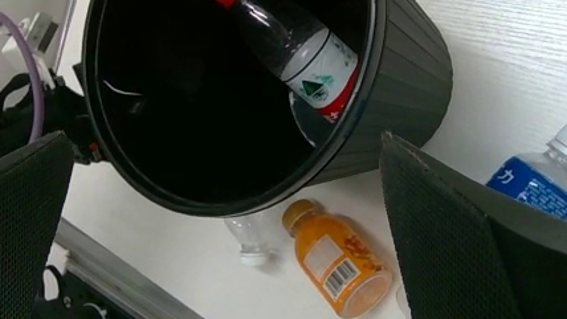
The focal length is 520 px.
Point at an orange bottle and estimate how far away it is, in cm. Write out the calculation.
Position in the image: (350, 277)
Endpoints: (290, 207), (375, 305)
Size in pixels = √((375 - 290)² + (305 - 207)²) = 130 px
Physical size ≈ 12.5 cm
Depth = focal length × physical size / size in pixels = 520 × 12.5 / 130 = 50.0 cm
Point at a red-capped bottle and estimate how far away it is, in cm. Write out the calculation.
Position in the image: (292, 43)
Endpoints: (266, 65), (310, 14)
Size in pixels = √((310 - 266)² + (65 - 14)²) = 67 px
Physical size ≈ 5.9 cm
Depth = focal length × physical size / size in pixels = 520 × 5.9 / 67 = 45.8 cm
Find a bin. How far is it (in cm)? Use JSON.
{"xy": [195, 122], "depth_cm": 44.7}
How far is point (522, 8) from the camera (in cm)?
47.0
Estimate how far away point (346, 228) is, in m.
0.520
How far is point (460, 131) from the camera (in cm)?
48.9
